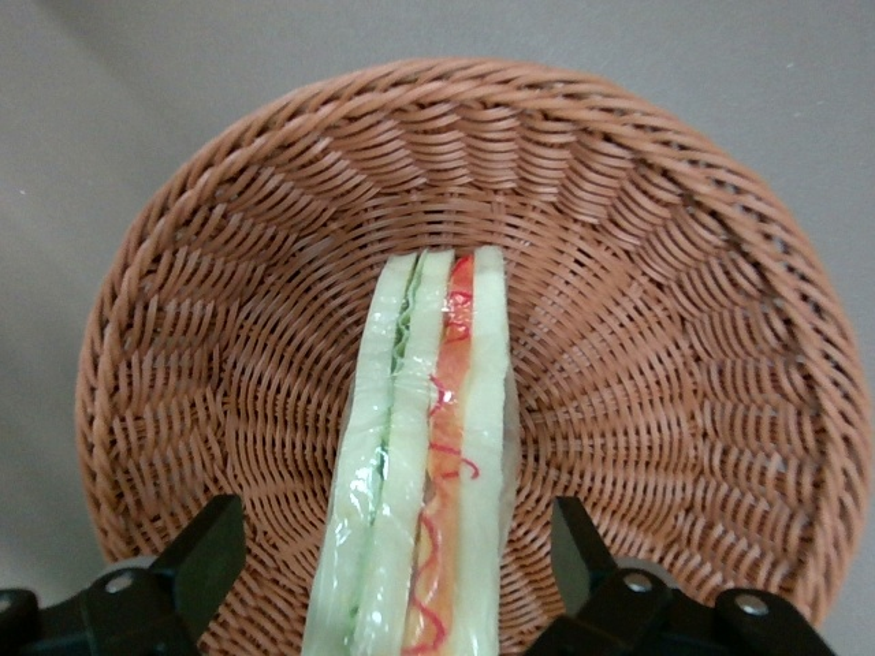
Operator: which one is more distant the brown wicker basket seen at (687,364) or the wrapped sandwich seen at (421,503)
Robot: brown wicker basket
